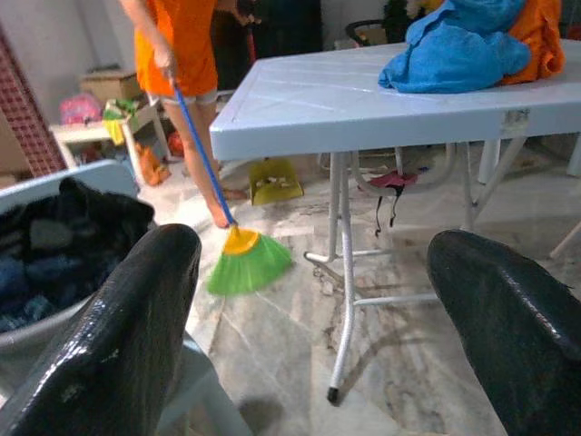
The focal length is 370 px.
Tell me how far into the scene the point at (525, 74) sits, measured from the camera. Approx. 52.6 centimeters
Say how much deeper the point at (422, 75) sits than the point at (392, 127). Approx. 8.1 centimeters
I'm wondering how far the point at (119, 230) is from the point at (392, 127). Approx. 41.1 centimeters
Give me the range from the camera to the point at (119, 230). Approx. 54.8 centimeters
Give me the depth of the point at (336, 272). Approx. 132.6 centimeters
What's the as-the-crow-flies distance from the point at (422, 75) to the point at (299, 407)? Approx. 78.7 centimeters
Is the point at (299, 407) more in the foreground than the point at (301, 293)? Reply YES or NO. YES
